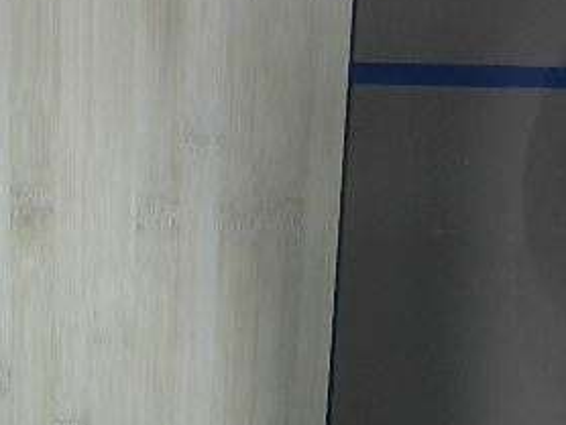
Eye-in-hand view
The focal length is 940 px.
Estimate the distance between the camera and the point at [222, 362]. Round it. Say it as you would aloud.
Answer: Forty-five centimetres
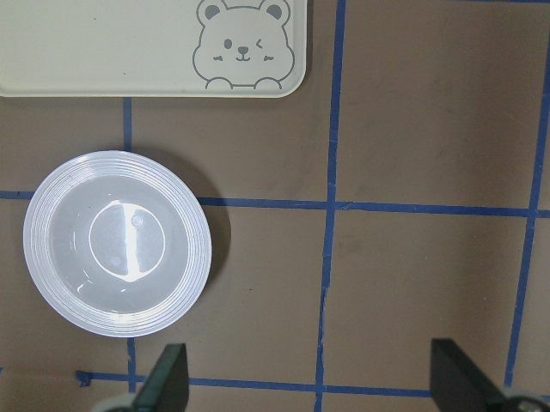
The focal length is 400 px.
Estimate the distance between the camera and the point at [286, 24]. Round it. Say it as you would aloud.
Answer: Forty-five centimetres
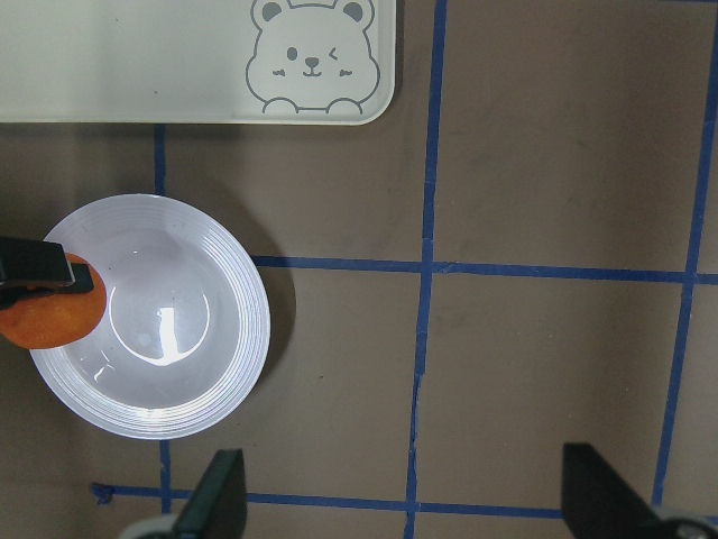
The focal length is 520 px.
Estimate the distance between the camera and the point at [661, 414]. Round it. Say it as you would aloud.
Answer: Forty-nine centimetres
